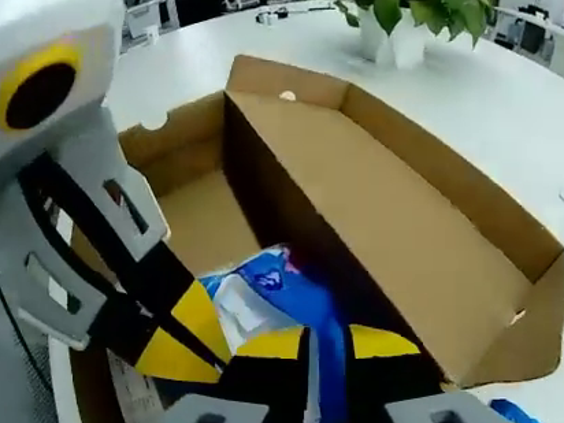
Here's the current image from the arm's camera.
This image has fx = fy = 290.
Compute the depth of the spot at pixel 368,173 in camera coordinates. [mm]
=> ~204 mm.
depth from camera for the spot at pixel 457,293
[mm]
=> ~120 mm.
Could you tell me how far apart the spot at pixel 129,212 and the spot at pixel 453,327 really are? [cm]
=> ~14.1 cm.
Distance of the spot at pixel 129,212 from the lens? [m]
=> ~0.104 m.
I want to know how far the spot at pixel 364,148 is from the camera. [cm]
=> ~24.9 cm.
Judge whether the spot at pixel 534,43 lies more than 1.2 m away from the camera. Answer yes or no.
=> Yes.
